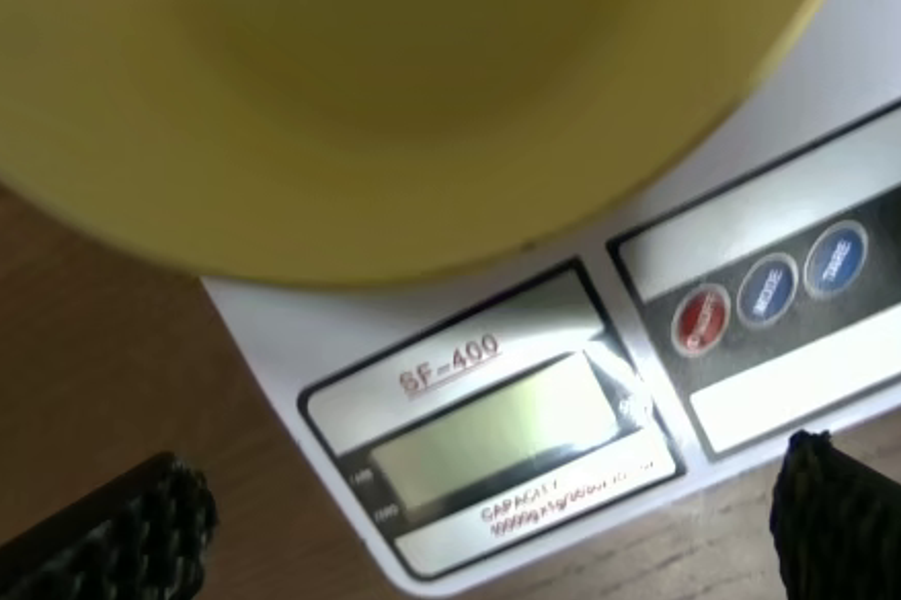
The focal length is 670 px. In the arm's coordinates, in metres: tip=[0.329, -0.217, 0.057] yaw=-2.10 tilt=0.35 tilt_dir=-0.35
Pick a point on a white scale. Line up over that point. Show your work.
White scale: pixel (516, 401)
Where the gripper would land: (501, 387)
Offset right in the picture ≈ 0.003 m
Offset up in the picture ≈ -0.003 m
Picture right, in the arm's axes = (cos(yaw), sin(yaw)) = (cos(-2.10), sin(-2.10)) = (-0.505, -0.863)
Picture up, in the arm's axes = (-sin(yaw), cos(yaw)) = (0.863, -0.505)
Move = offset right × picture right + offset up × picture up = 0.003 × (-0.505, -0.863) + (-0.003) × (0.863, -0.505) = (-0.004, -0.001) m
New position = tip + move = (0.329, -0.217) + (-0.004, -0.001) = (0.325, -0.218) m
Distance to move = √((-0.004)² + (-0.001)²) = 0.004 m
Lined up before moving (within 0.02 m)? 0.004 < 0.02, so yes
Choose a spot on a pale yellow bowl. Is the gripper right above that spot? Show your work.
Pale yellow bowl: pixel (325, 83)
Where the gripper would land: (501, 387)
Offset right in the picture ≈ -0.030 m
Offset up in the picture ≈ 0.060 m
Picture right, in the arm's axes = (cos(yaw), sin(yaw)) = (cos(-2.10), sin(-2.10)) = (-0.505, -0.863)
Picture up, in the arm's axes = (-sin(yaw), cos(yaw)) = (0.863, -0.505)
Move = offset right × picture right + offset up × picture up = -0.030 × (-0.505, -0.863) + 0.060 × (0.863, -0.505) = (0.067, -0.004) m
New position = tip + move = (0.329, -0.217) + (0.067, -0.004) = (0.396, -0.221) m
Distance to move = √(0.067² + (-0.004)²) = 0.067 m
Lined up (within 0.02 m)? 0.067 ≥ 0.02, so no
